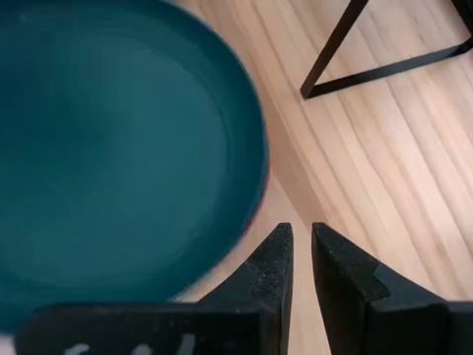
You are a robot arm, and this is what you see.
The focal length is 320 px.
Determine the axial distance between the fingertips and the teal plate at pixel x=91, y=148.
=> approximately 12.3 cm
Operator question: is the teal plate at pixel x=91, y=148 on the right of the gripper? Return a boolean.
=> false
